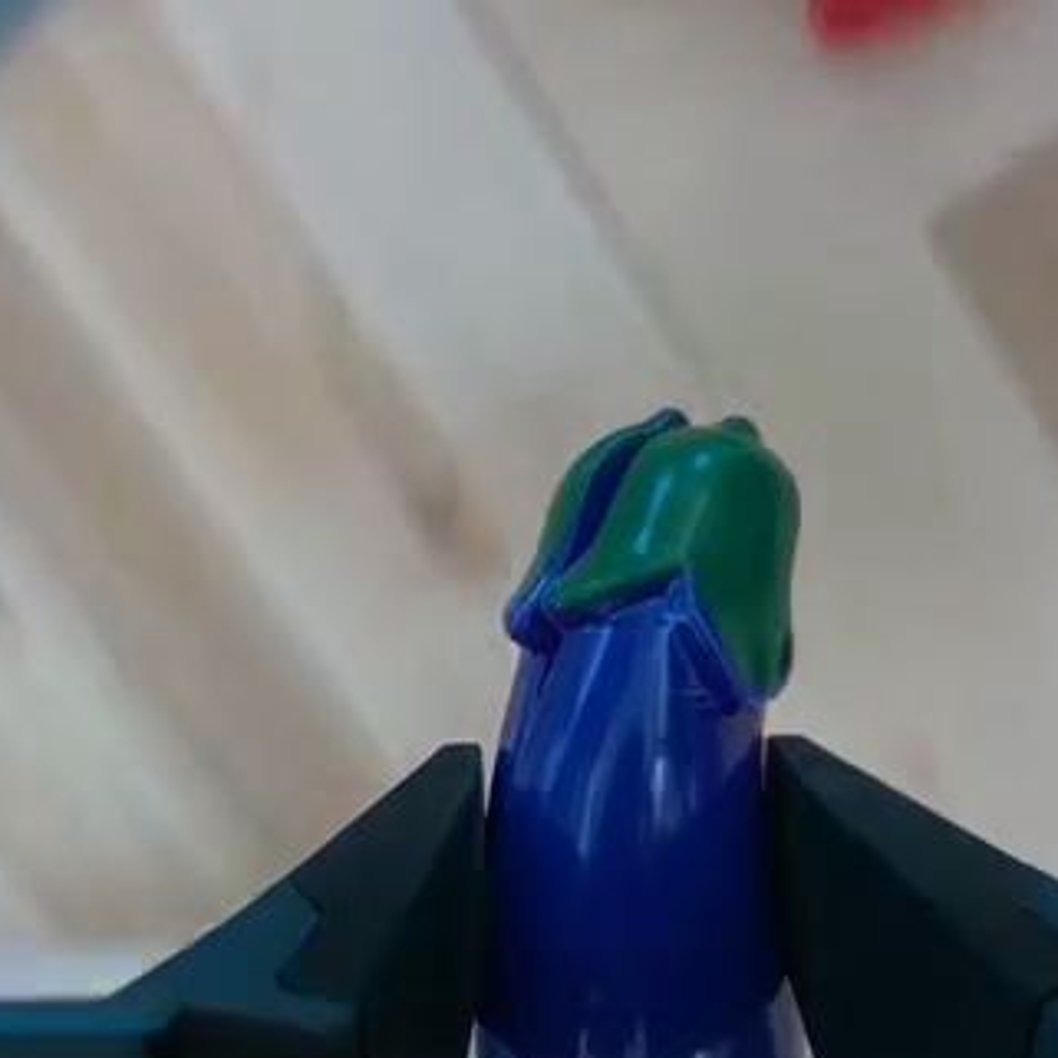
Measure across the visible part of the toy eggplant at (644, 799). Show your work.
Physical span ~ 2.4 cm
Edge pixels: (492, 799), (759, 799)
Span in pixels = 759 - 492 = 267 px
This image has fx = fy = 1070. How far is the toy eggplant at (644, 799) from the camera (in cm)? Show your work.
Distance from the camera = focal length * physical span / span in pixels = 1070 * 2.4 / 267 = 9.6 cm
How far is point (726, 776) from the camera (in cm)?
9.3
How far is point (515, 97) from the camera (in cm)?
17.6
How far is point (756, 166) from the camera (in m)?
0.17
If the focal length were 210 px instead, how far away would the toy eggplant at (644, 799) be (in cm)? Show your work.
Distance from the camera = focal length * physical span / span in pixels = 210 * 2.4 / 267 = 1.9 cm
